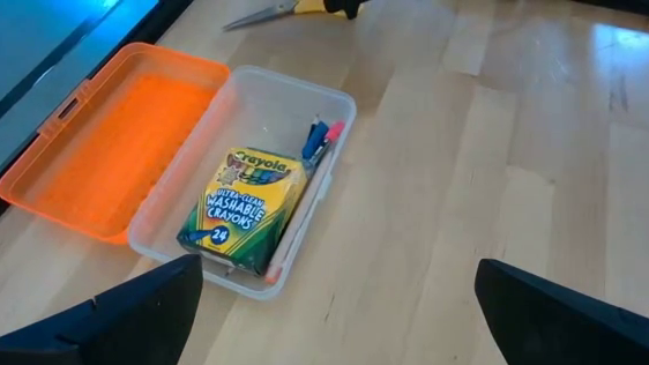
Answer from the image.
Lateral shift needed to align the end effector with the green-yellow crayon box located at [239, 215]?
6.4 cm left.
Robot, how far forward along the gripper's pointing direction is the green-yellow crayon box located at [239, 215] from your fingertips?
18.6 cm.
